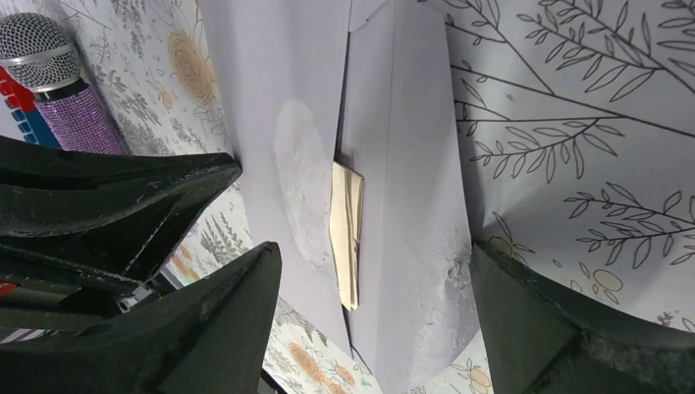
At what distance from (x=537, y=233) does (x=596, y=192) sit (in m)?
0.02

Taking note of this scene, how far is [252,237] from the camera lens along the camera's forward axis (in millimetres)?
290

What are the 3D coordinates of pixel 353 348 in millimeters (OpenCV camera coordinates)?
(4, 92, 258)

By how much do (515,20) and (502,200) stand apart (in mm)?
54

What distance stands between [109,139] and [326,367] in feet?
0.86

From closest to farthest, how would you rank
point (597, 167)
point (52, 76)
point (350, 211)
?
1. point (597, 167)
2. point (350, 211)
3. point (52, 76)

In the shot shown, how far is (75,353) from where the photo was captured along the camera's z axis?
5.2 cm

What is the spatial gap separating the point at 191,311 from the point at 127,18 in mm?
236

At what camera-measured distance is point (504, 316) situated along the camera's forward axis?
106mm

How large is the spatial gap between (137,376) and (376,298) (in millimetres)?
154

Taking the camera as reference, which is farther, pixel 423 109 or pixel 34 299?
pixel 34 299

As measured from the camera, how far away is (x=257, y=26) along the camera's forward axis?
0.17 m

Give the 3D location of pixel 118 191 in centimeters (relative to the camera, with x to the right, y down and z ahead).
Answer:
(-10.0, -0.3, 19.2)

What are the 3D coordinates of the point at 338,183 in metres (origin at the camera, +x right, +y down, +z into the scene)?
(-0.004, -0.006, 0.184)

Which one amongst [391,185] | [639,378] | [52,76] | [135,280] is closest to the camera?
[639,378]

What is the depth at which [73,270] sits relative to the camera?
0.18m

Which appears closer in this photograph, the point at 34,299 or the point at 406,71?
the point at 406,71

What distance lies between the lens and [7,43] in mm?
314

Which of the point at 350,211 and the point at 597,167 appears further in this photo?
the point at 350,211

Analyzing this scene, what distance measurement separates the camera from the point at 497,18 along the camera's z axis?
10.4cm

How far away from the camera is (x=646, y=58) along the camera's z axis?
0.09m

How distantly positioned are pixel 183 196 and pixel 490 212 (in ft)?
0.52

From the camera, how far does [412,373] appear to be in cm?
21.3
